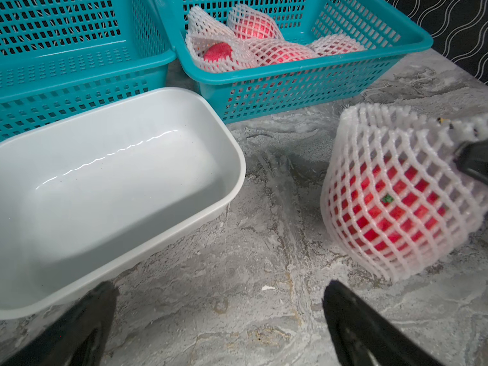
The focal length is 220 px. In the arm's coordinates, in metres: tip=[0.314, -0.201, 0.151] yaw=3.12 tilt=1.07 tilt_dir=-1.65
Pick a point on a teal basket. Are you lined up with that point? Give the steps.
Teal basket: at (249, 93)
Going straight down, the gripper lands at: (209, 314)
Offset right in the image ~ 0.040 m
Offset up in the image ~ 0.215 m
Image right, in the arm's axes = (cos(yaw), sin(yaw)) = (cos(3.12), sin(3.12)) = (-1.000, 0.022)
Image up, in the arm's axes = (-sin(yaw), cos(yaw)) = (-0.022, -1.000)
Move = offset right * image right + offset up * image up = 0.040 * (-1.000, 0.022) + 0.215 * (-0.022, -1.000) = (-0.045, -0.214) m
Goal = tip + move = (0.314, -0.201) + (-0.045, -0.214) = (0.269, -0.415) m
Length of the move = sqrt((-0.045)**2 + (-0.214)**2) = 0.219 m
Lined up (within 0.02 m)? 0.219 >= 0.02, so no
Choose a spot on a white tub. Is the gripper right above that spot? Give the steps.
White tub: at (85, 193)
Going straight down, the gripper lands at: (209, 314)
Offset right in the image ~ -0.151 m
Offset up in the image ~ 0.115 m
Image right, in the arm's axes = (cos(yaw), sin(yaw)) = (cos(3.12), sin(3.12)) = (-1.000, 0.022)
Image up, in the arm's axes = (-sin(yaw), cos(yaw)) = (-0.022, -1.000)
Move = offset right * image right + offset up * image up = -0.151 * (-1.000, 0.022) + 0.115 * (-0.022, -1.000) = (0.148, -0.118) m
Goal = tip + move = (0.314, -0.201) + (0.148, -0.118) = (0.462, -0.319) m
Length of the move = sqrt(0.148**2 + (-0.118)**2) = 0.189 m
Lined up (within 0.02 m)? 0.189 >= 0.02, so no
